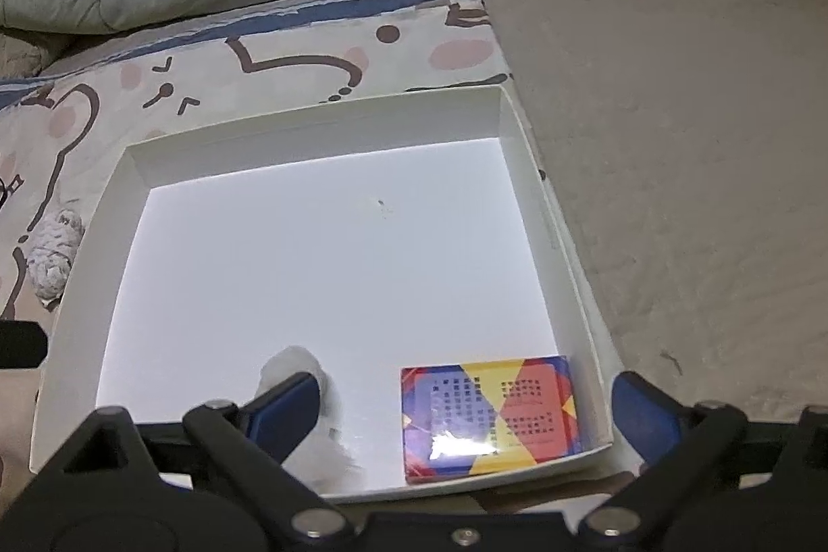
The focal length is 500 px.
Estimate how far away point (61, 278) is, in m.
0.300
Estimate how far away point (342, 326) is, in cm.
29.8
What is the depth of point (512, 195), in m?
0.362
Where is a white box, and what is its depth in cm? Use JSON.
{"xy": [382, 234], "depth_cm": 34.1}
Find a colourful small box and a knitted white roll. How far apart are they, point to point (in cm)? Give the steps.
Colourful small box: at (487, 417), depth ≈ 24.5 cm
Knitted white roll: at (59, 234), depth ≈ 30.9 cm
Difference in the image plane ≈ 35.7 cm
Depth difference = 30.9 - 24.5 = 6.4 cm
Total distance = √(difference in the image plane² + depth difference²) = √(35.7² + 6.4²) = 36.3 cm
